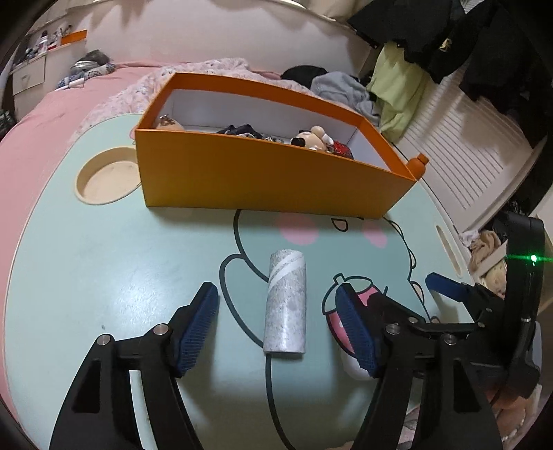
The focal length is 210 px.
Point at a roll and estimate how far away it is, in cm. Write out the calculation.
Location: (287, 299)
Opposite edges: (267, 300), (306, 302)
Size in the image = √((306 − 267)² + (302 − 300)²) = 39 px
Real size ≈ 2.2 cm
Depth = focal length × real size / size in the image = 210 × 2.2 / 39 = 11.8 cm
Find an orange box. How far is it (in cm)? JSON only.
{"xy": [193, 168], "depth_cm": 12.9}
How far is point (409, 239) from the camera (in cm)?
23.3
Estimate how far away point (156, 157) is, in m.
0.11
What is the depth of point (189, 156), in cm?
12.1
